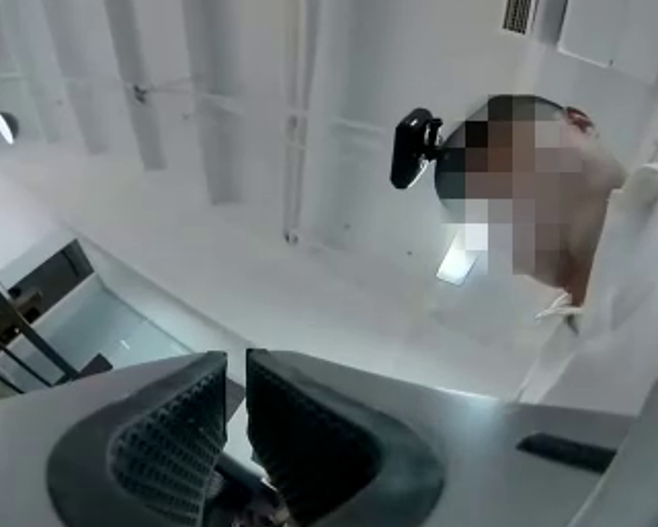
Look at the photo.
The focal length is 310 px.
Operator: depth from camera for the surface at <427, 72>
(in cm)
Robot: Approx. 197.7 centimeters.
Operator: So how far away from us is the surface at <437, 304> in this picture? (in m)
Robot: Approx. 3.202 meters.
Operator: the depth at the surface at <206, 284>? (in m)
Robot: Approx. 3.217 meters.
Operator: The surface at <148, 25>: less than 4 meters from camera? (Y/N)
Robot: Y.
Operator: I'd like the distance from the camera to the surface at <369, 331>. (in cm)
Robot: Approx. 320.0 centimeters.
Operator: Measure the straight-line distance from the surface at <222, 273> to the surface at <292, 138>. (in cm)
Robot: Approx. 166.8 centimeters.
